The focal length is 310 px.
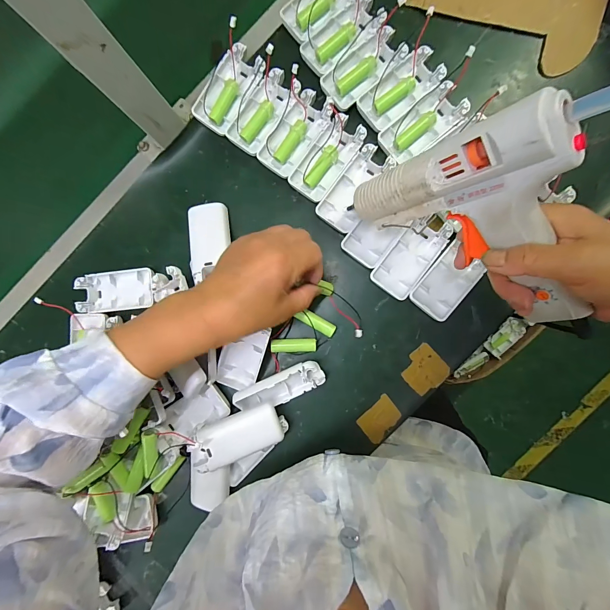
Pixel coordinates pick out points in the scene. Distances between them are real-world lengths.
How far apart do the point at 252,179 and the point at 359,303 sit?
0.190 m

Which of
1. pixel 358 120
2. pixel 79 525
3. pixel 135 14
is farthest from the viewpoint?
pixel 135 14

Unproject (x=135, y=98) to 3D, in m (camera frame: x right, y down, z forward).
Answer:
(-0.160, -0.196, 0.297)

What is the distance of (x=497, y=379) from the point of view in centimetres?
102.1

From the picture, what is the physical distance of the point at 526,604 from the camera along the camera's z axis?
0.544 feet

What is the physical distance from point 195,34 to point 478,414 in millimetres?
1176

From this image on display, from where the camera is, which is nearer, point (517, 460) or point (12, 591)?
point (12, 591)

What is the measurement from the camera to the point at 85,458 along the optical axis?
0.802 ft

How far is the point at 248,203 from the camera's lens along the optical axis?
0.367 meters

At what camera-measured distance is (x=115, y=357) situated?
8.99 inches

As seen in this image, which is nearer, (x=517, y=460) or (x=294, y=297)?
(x=294, y=297)

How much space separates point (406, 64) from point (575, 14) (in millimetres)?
177

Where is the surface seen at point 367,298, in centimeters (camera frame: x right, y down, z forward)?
(6.9, -0.7, 34.7)

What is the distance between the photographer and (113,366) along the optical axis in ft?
0.742

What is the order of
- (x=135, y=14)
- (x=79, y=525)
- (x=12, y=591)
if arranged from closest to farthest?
(x=12, y=591)
(x=79, y=525)
(x=135, y=14)

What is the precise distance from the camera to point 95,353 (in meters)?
0.229

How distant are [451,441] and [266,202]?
0.380 m

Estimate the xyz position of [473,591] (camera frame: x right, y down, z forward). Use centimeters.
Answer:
(9.3, 15.8, 17.4)

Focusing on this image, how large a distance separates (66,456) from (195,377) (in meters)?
0.115

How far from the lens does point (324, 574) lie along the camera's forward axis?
7.45 inches

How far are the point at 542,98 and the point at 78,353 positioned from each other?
0.338 m

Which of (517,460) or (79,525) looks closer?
(79,525)

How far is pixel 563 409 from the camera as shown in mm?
1001
